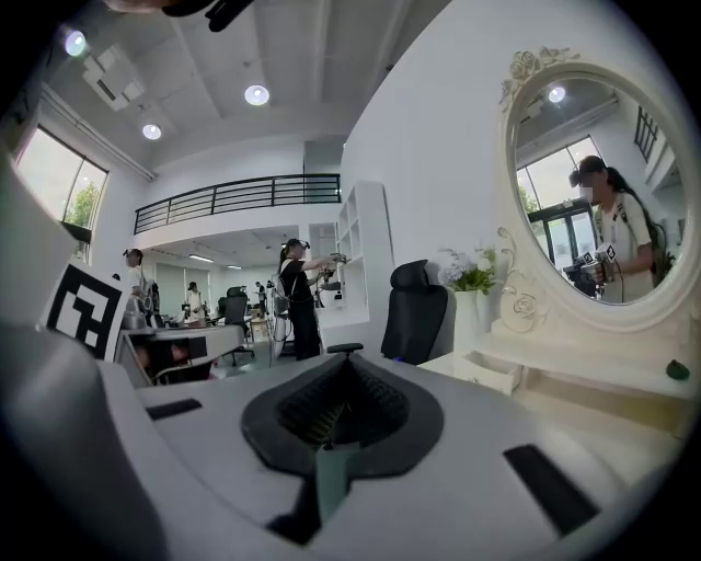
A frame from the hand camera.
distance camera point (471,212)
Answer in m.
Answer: About 0.482 m.
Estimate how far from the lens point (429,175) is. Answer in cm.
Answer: About 67.9 cm.
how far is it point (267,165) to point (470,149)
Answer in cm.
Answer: About 430.6 cm.
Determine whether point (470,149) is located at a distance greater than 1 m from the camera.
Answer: Nope.
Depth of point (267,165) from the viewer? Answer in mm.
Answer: About 3278 mm.
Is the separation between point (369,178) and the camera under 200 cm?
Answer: Yep.
